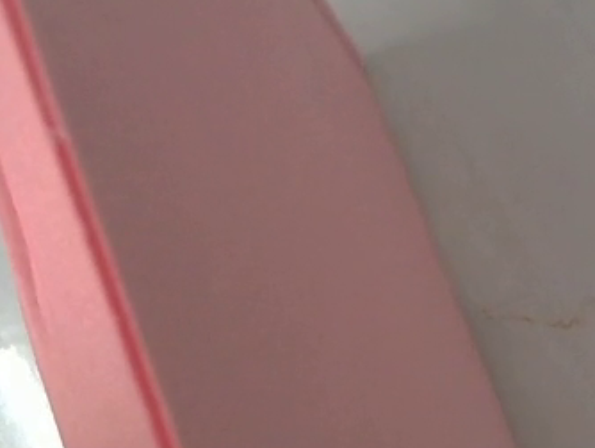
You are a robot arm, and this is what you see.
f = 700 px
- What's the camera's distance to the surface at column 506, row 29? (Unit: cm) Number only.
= 17.9
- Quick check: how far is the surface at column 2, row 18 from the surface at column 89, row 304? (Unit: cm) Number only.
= 2.8
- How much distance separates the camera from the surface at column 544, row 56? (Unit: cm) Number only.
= 17.6
